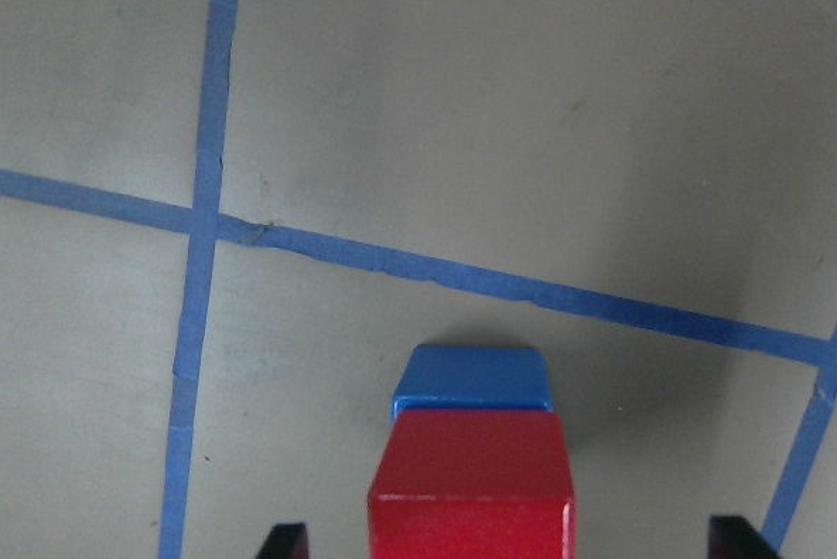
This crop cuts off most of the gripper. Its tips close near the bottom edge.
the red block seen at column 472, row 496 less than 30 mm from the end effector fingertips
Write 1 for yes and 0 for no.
1
